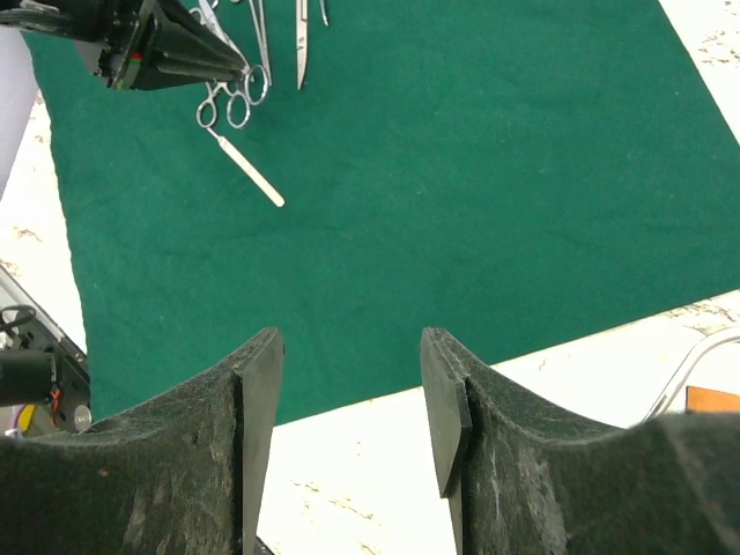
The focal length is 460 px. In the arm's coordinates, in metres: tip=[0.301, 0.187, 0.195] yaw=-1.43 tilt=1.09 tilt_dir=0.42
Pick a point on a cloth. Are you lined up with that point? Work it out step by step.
Cloth: pixel (507, 174)
Spot straight below the gripper: (481, 337)
Error right in the picture ≈ 0.023 m
Error up in the picture ≈ 0.109 m
Picture right, in the arm's axes = (cos(yaw), sin(yaw)) = (cos(-1.43), sin(-1.43)) = (0.140, -0.990)
Picture up, in the arm's axes = (-sin(yaw), cos(yaw)) = (0.990, 0.140)
Move = error right * picture right + error up * picture up = 0.023 * (0.140, -0.990) + 0.109 * (0.990, 0.140) = (0.111, -0.008) m
New position = tip + move = (0.301, 0.187) + (0.111, -0.008) = (0.412, 0.179) m
Distance to move = sqrt(0.111^2 + (-0.008)^2) = 0.111 m
Lined up (within 0.02 m)? 0.111 >= 0.02, so no
